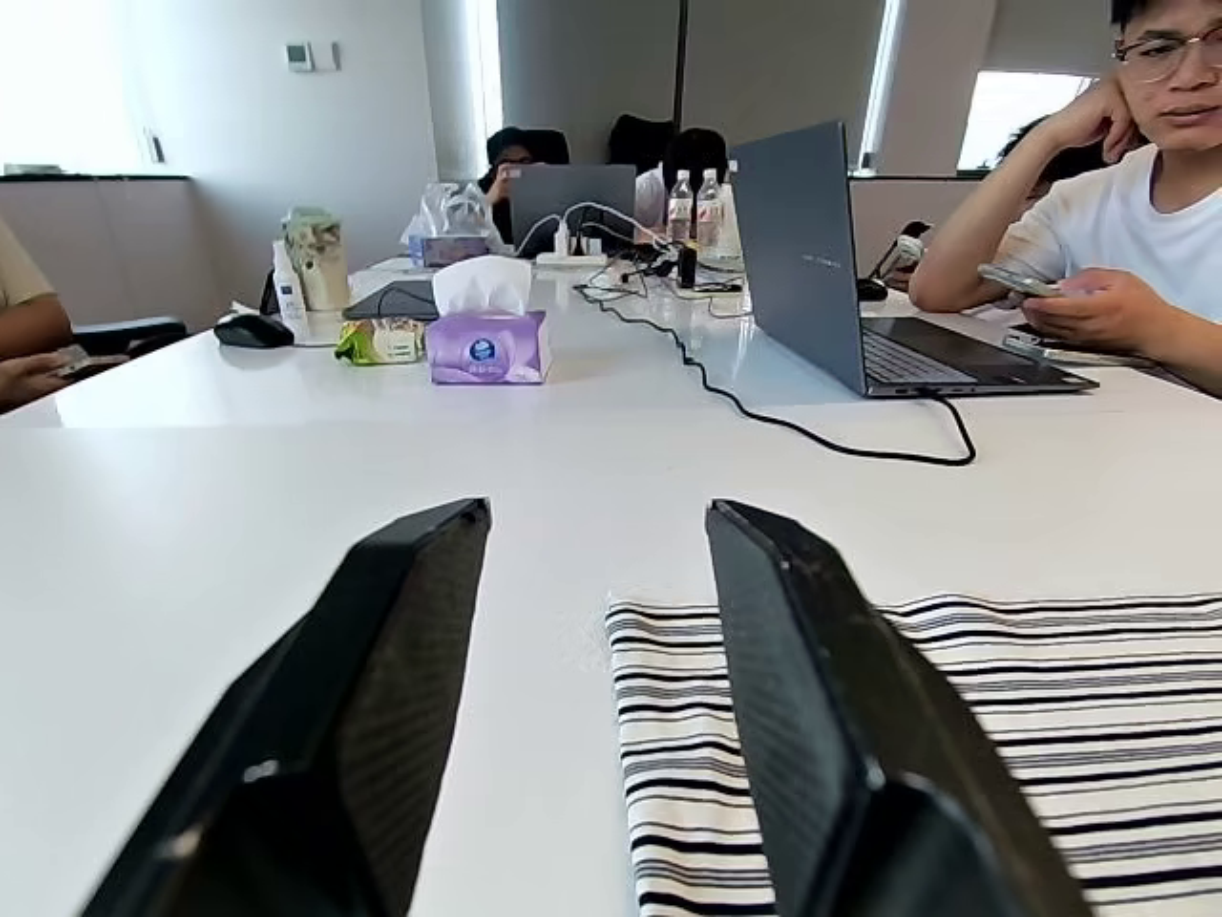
Looking at the white tissue, how wide is it? Measure in cm. Answer in JSON.
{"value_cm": 5.6}

Between the purple tissue box at pixel (472,348) and the shirt at pixel (1096,220), which is further from where the shot was taken? Answer in JSON.
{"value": "shirt"}

distance the white tissue at pixel (482,285) and the purple tissue box at pixel (472,348)
Measure in cm. Answer in JSON.
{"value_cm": 7.0}

